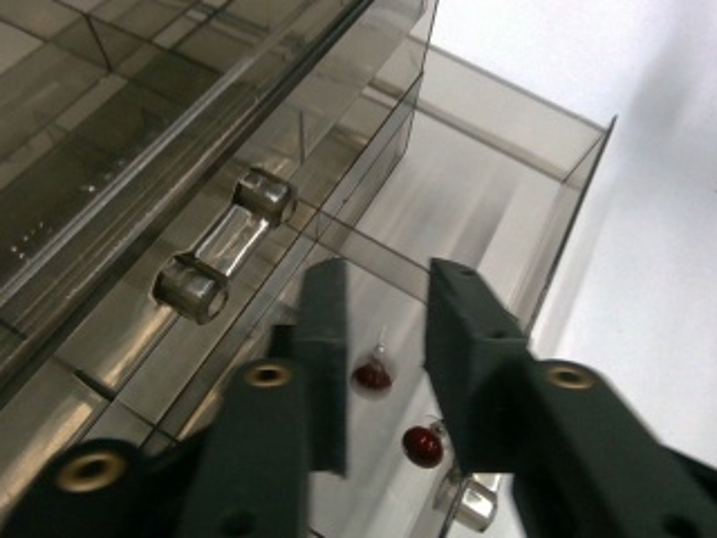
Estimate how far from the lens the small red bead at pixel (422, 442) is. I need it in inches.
4.4 inches
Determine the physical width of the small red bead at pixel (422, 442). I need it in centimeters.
1.0 centimeters
